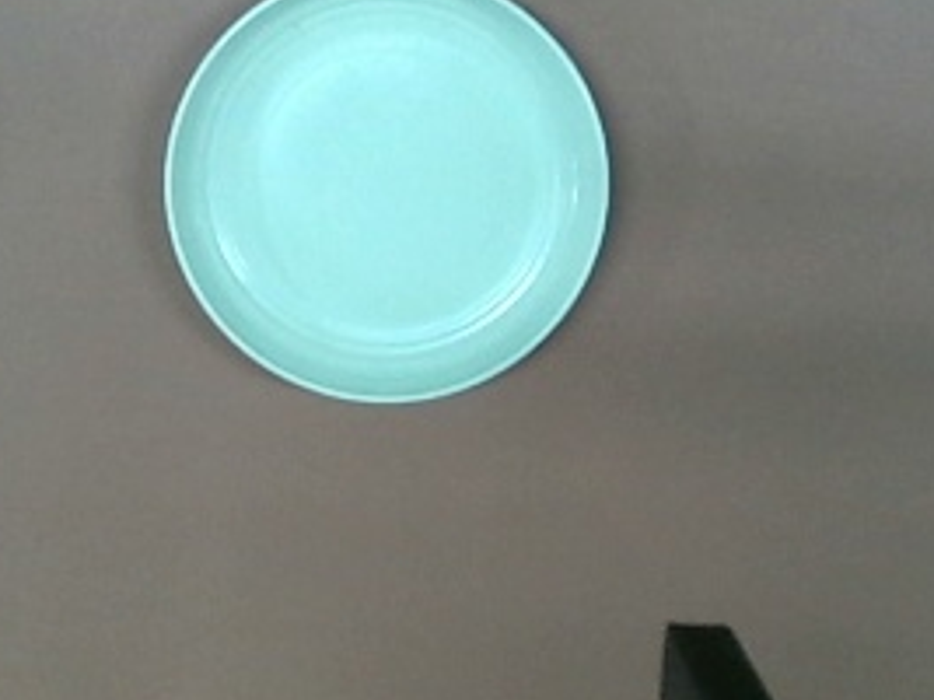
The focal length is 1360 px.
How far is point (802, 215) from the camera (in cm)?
63.0
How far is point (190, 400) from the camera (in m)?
0.653
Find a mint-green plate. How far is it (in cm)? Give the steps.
Location: (390, 166)
Opposite edges: (166, 183), (606, 183)
Size in the image = 606 - 166 = 440 px
Physical size ≈ 19.9 cm
Depth = focal length · physical size / size in the image = 1360 · 19.9 / 440 = 61.5 cm
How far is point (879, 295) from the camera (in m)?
0.635
